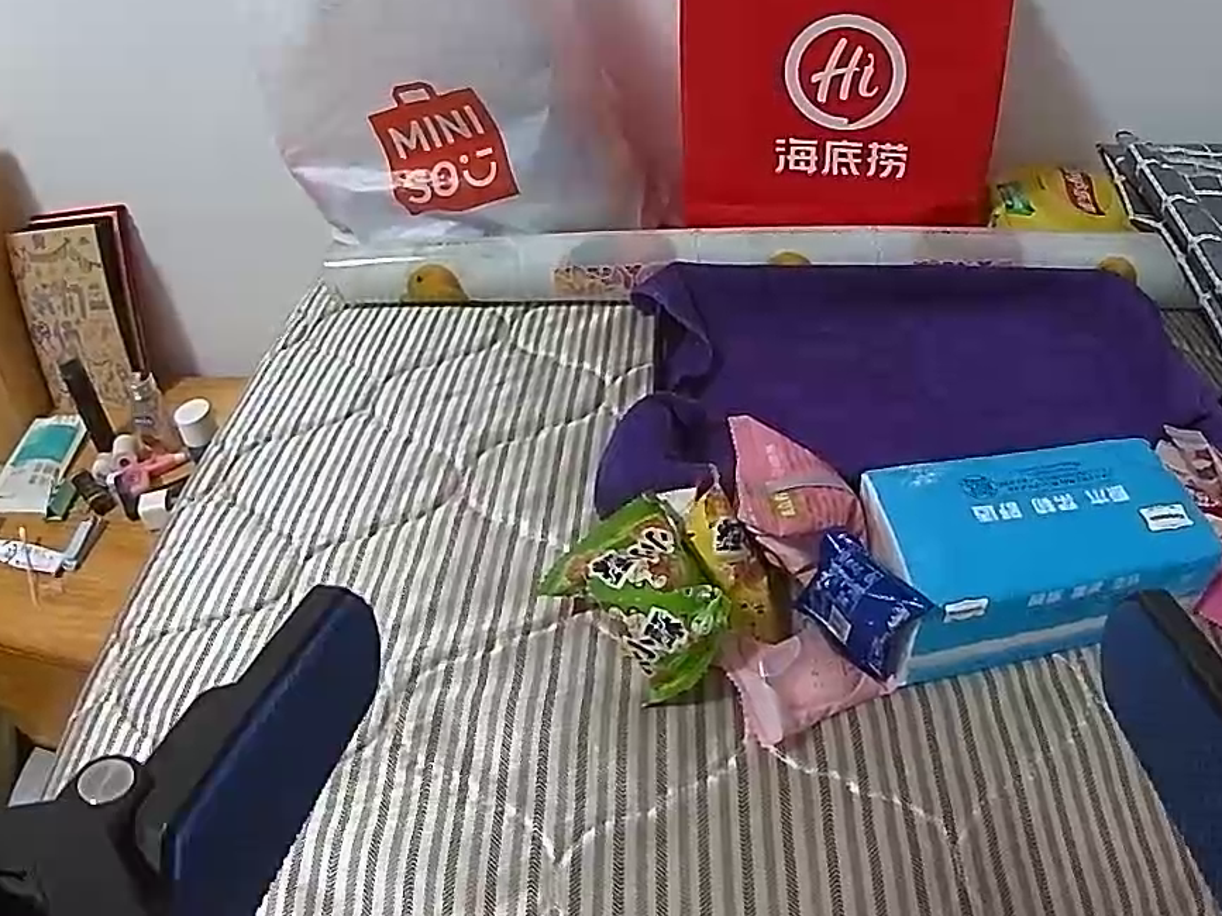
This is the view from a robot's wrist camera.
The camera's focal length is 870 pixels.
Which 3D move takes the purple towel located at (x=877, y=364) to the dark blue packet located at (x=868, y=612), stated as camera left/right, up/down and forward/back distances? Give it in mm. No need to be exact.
Left: 36 millimetres, down: 93 millimetres and back: 220 millimetres.

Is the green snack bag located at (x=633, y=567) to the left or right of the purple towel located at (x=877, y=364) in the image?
Left.

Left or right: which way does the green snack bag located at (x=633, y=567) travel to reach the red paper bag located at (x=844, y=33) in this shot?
Right.

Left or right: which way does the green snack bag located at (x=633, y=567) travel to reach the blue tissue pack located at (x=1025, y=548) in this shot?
Right.

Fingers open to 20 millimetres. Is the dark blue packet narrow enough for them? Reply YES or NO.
NO.

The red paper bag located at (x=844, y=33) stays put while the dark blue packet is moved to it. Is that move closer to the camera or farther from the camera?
Farther.

